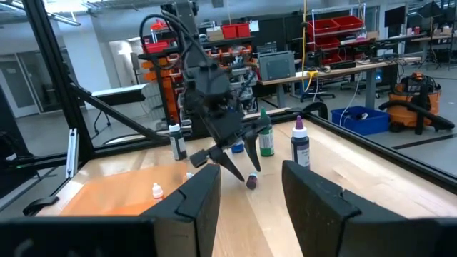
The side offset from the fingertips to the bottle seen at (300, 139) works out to one hundred twenty-two millimetres to the right.
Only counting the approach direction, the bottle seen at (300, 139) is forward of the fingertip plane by three hundred five millimetres.
